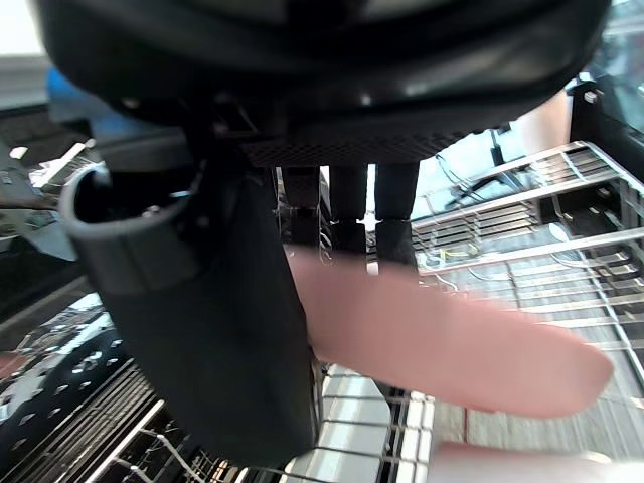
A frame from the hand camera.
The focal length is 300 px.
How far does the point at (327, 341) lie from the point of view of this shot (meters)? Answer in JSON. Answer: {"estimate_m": 0.096}
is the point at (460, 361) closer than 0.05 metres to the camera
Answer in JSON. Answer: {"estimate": false}
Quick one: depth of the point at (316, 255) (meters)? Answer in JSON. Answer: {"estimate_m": 0.099}
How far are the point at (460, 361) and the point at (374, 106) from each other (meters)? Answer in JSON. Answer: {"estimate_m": 0.083}
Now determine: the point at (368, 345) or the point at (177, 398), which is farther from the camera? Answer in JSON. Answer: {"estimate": "point at (368, 345)"}
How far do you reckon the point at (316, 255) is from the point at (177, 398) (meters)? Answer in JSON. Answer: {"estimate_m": 0.054}
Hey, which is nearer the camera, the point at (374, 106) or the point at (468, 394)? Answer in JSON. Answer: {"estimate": "point at (374, 106)"}
